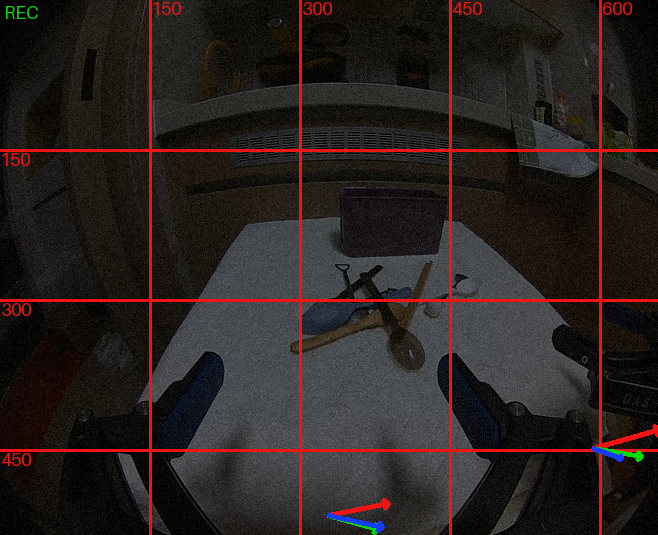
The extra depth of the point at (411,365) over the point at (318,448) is 7 cm.
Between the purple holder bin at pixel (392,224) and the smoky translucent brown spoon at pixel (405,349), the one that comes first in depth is the smoky translucent brown spoon.
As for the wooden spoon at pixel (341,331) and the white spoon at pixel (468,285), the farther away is the white spoon.
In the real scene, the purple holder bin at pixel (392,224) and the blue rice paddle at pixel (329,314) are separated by 21 cm, point to point.
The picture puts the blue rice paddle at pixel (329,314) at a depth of 28 cm.
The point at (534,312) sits 28 cm from the camera.
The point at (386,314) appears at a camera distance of 28 cm.
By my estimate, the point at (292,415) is 19 cm from the camera.
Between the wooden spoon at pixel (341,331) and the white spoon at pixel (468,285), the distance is 21 cm.
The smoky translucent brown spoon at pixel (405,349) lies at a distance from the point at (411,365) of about 2 cm.
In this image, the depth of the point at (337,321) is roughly 27 cm.
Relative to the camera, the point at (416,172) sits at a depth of 56 cm.
